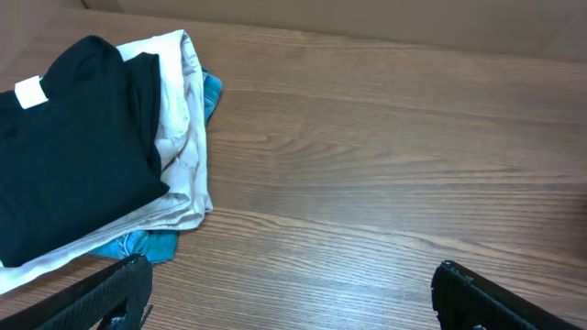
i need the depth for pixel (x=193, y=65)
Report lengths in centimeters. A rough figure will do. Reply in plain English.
The depth of pixel (x=193, y=65) is 44 cm.
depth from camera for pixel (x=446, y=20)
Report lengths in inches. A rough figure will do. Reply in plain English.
Relative to the camera, pixel (x=446, y=20) sits at a depth of 20 in.
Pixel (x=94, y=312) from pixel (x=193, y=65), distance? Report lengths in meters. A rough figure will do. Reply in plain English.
As the crow flies, pixel (x=94, y=312) to pixel (x=193, y=65) is 0.42 m.
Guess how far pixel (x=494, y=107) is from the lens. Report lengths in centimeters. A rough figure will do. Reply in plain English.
The distance from the camera to pixel (x=494, y=107) is 49 cm.
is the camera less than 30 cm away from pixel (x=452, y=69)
No.
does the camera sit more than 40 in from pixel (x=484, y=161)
No.
